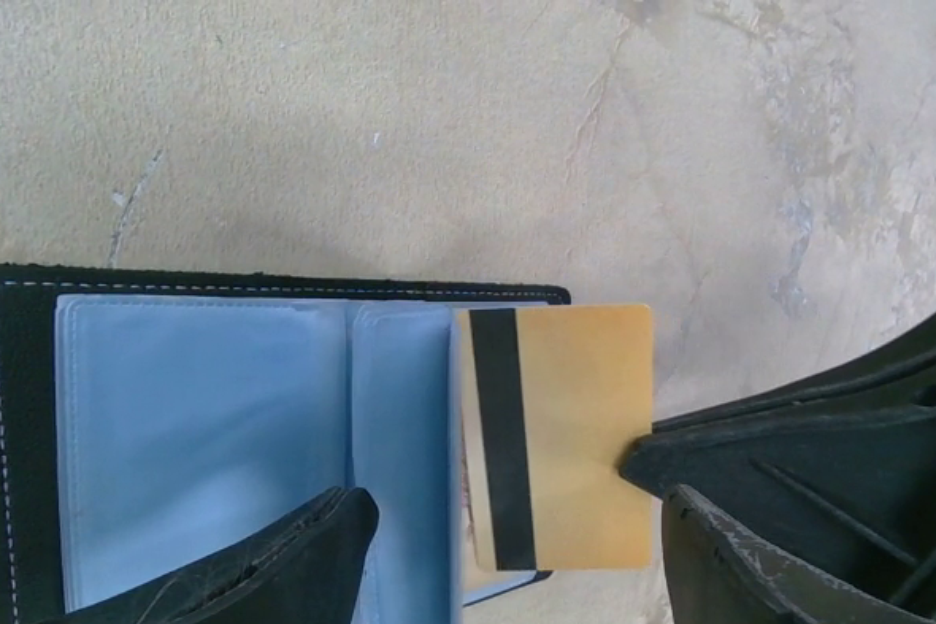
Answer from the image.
Robot, how far forward along the gripper's axis is the black card holder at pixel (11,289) from your fingertips, in inches? Just the number.
=> 0.9
Should the TCP slide left or right to align with the black card holder?
=> left
In which direction and by how much should the end effector translate sideways to align with the orange-gold card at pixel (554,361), in inches?
=> 0.4 to the right
Would the orange-gold card remain out ahead of the end effector after it moves 0.9 inches forward?
=> Yes
